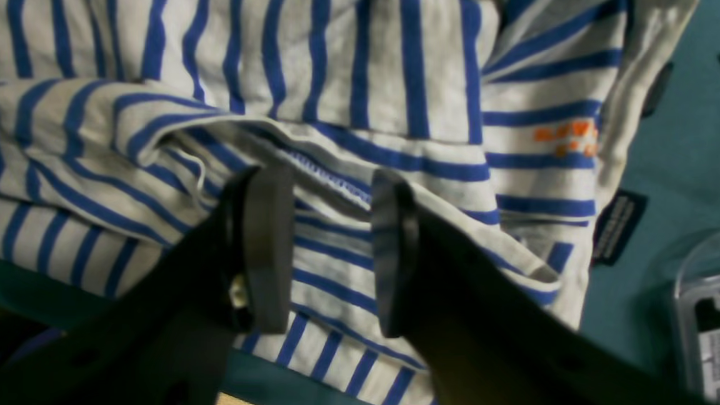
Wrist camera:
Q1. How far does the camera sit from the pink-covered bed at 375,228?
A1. not in frame

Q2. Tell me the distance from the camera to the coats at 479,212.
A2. coats not found

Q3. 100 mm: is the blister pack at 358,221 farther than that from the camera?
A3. no blister pack in view

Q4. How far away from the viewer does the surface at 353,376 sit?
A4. 178 mm

